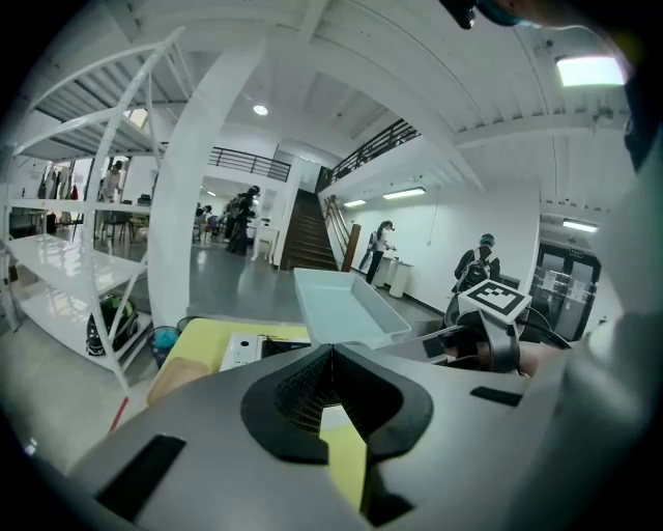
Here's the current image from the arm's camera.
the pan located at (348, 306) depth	0.32 metres
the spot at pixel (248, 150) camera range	5.22 metres
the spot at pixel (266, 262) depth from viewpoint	3.31 metres
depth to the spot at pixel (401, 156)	2.34 metres
